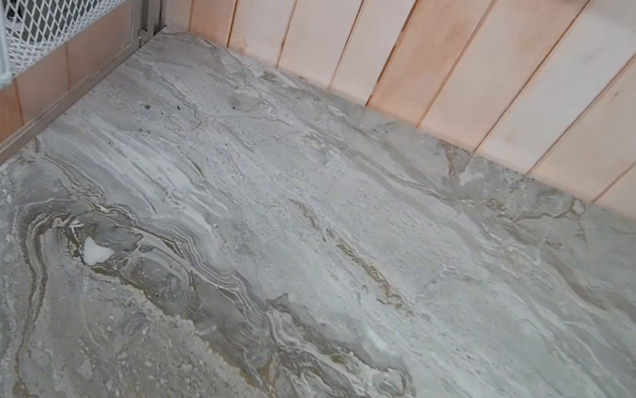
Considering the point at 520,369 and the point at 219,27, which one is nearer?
the point at 520,369

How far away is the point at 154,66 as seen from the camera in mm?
414

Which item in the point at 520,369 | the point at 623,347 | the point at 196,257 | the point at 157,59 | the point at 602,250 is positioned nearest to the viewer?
the point at 196,257

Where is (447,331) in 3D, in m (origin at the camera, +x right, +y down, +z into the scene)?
(0.088, 0.089, 0.325)

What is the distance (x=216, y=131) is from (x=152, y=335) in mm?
194

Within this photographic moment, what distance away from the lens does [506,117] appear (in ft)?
1.644

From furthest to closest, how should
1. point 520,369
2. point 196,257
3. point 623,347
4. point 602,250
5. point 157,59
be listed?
point 602,250 → point 157,59 → point 623,347 → point 520,369 → point 196,257

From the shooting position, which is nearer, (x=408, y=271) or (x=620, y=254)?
(x=408, y=271)

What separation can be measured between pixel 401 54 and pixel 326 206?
0.210 metres

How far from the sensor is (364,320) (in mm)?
305

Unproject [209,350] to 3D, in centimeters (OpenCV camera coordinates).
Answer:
(-6.8, 8.7, 24.8)

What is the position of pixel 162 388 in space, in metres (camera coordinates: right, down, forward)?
(-0.088, 0.100, 0.225)

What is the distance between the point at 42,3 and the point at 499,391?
0.343 metres

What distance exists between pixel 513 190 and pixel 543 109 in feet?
0.278

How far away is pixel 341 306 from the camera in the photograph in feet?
1.000

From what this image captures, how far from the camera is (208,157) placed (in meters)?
0.353

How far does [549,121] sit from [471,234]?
0.559ft

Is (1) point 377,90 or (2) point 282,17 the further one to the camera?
(1) point 377,90

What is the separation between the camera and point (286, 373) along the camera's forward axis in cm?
25.8

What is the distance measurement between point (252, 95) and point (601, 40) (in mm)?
326

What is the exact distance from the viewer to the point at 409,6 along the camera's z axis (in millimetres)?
454

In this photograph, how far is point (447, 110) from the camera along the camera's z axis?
0.511m

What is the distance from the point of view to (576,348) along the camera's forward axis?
1.179 feet
